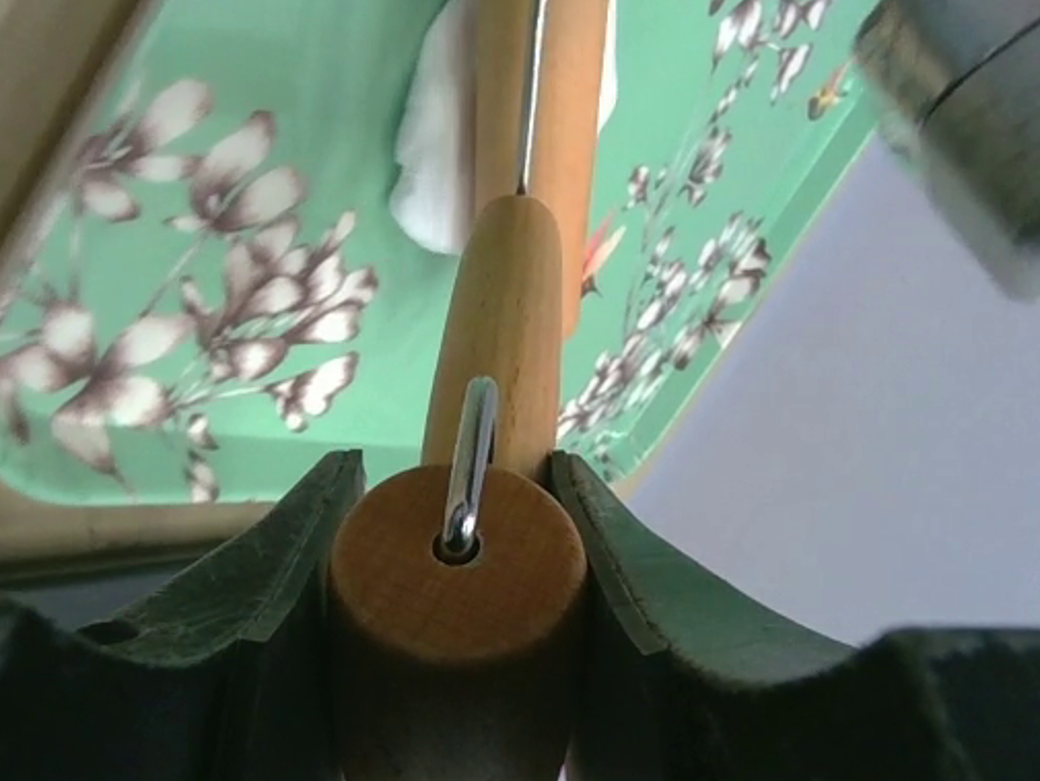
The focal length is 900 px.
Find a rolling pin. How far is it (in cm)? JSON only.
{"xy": [454, 553], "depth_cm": 9.6}
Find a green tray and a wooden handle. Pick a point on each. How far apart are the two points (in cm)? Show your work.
Green tray: pixel (204, 341), depth ≈ 22.1 cm
Wooden handle: pixel (454, 635), depth ≈ 8.8 cm
Gap across the image ≈ 6.9 cm
Depth gap = 22.1 - 8.8 = 13.3 cm
Straight-line distance = √(gap across the image² + depth gap²) = √(6.9² + 13.3²) = 15.0 cm
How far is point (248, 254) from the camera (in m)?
0.21
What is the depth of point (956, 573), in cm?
57.4
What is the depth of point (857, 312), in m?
0.63
